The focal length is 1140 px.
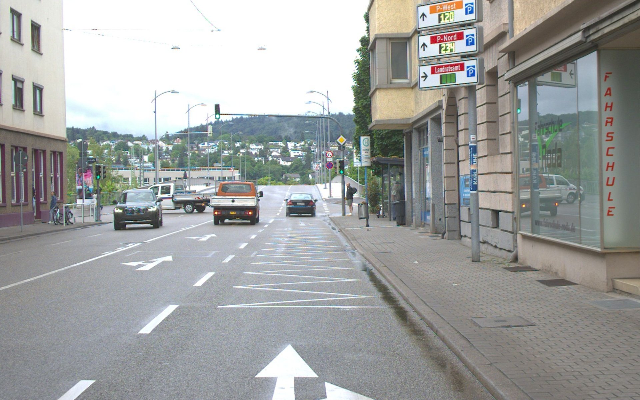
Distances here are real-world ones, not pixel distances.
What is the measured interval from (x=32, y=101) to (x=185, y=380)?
1824 inches

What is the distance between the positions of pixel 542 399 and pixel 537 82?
1095 cm

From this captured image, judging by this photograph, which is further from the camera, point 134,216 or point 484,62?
point 134,216

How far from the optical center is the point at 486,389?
356 inches

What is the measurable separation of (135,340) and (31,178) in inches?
1725

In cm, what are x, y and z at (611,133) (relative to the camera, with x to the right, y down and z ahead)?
(368, -77, 1431)

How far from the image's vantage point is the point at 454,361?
10836 millimetres

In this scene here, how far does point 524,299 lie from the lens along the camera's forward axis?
1537 centimetres

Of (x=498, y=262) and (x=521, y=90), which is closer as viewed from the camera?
(x=521, y=90)

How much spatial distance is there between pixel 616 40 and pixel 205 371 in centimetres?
650

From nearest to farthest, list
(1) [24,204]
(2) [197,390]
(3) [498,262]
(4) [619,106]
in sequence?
1. (2) [197,390]
2. (4) [619,106]
3. (3) [498,262]
4. (1) [24,204]

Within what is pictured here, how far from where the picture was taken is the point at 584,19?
51.1 ft

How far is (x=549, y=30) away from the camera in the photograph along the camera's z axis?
55.7 ft

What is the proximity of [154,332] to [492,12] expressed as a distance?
1331 cm

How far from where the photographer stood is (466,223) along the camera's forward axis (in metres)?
30.3

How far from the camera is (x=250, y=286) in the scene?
60.9ft

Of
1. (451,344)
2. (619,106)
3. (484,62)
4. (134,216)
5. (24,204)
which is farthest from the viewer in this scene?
(24,204)

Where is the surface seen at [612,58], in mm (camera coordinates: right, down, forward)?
(3685, -1712, 14292)

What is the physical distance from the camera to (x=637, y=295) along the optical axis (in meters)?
13.8

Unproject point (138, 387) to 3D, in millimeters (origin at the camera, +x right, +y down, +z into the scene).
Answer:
(-1472, 1558, 9373)

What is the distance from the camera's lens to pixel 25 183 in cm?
5275

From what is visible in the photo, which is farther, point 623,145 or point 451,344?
point 623,145

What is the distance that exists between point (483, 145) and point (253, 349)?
555 inches
